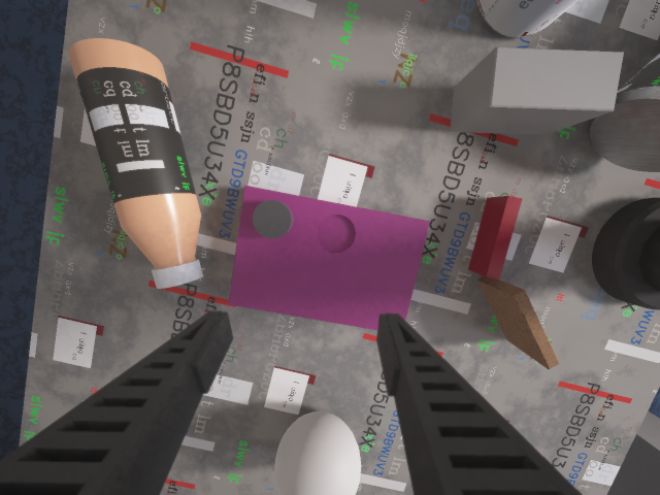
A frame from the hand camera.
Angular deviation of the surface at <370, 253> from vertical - 90 deg
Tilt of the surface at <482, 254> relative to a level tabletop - 90 deg
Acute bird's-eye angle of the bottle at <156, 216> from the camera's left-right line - 80 deg
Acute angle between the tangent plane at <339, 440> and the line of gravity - 14 deg
